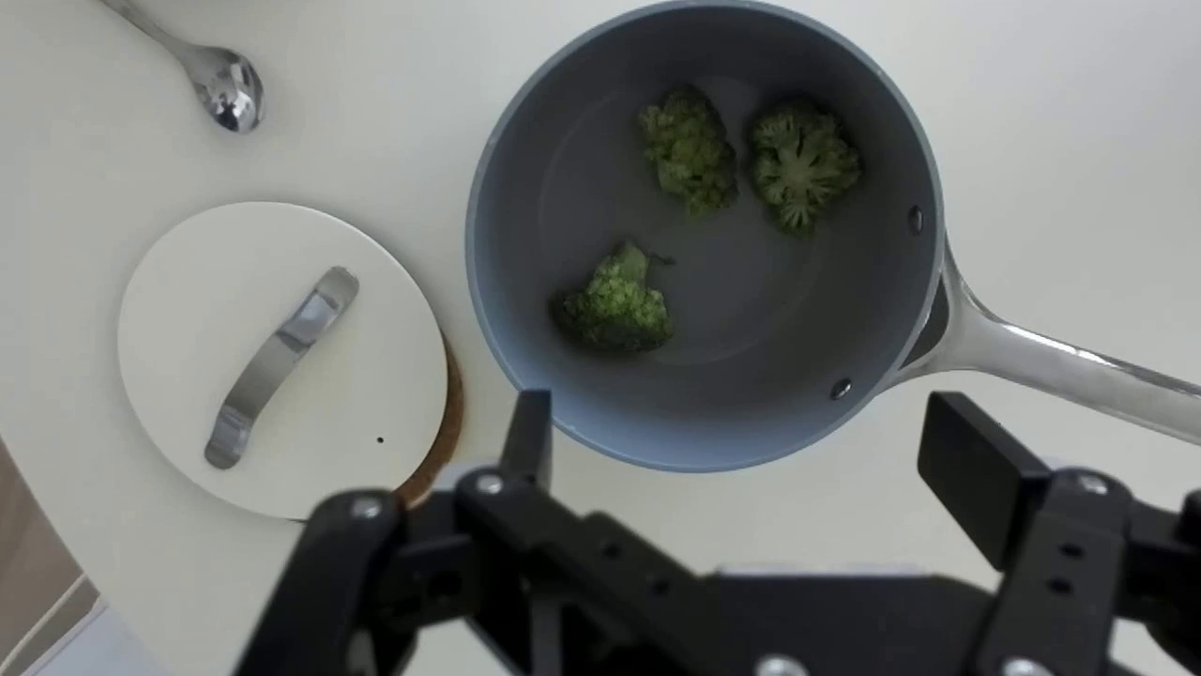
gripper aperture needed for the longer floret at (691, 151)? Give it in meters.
0.040 meters.
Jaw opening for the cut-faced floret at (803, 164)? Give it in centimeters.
5.0 centimeters.
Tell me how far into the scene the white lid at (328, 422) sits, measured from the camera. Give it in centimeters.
42.4 centimeters.
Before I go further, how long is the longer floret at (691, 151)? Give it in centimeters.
6.3 centimeters.
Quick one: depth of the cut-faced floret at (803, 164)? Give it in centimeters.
35.4 centimeters.
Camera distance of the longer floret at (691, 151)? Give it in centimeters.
33.9 centimeters.
